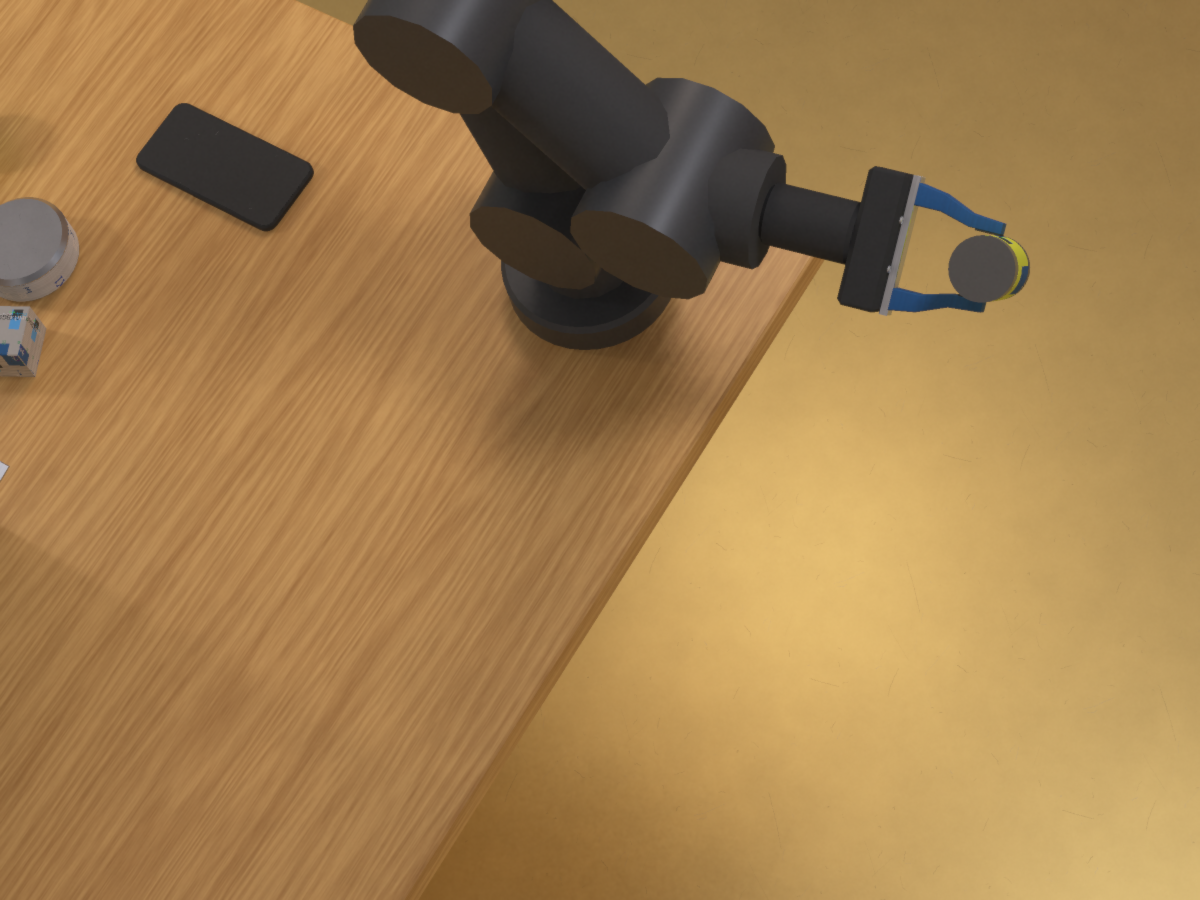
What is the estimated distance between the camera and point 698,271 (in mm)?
1660

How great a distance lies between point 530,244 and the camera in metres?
1.803

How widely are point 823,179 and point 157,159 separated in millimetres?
1027

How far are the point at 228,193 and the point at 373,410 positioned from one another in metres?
0.246

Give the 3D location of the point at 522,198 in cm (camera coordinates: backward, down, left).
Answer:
(-176.7, -18.3, 5.6)

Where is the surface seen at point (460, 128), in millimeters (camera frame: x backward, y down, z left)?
(-2029, -269, 117)

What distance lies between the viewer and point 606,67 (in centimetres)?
164.6

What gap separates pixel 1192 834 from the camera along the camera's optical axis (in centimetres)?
246.0

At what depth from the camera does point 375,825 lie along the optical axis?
1.777m

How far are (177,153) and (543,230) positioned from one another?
0.432 meters

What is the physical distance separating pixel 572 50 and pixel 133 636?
0.587m

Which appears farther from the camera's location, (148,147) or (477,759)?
(148,147)

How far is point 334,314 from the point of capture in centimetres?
197.0

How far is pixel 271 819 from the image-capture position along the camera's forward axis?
5.876 feet

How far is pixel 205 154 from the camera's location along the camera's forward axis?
2047 millimetres

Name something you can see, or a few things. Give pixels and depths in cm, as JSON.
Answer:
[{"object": "bottle", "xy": [988, 268], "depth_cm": 158.5}]

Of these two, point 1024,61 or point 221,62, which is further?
point 1024,61
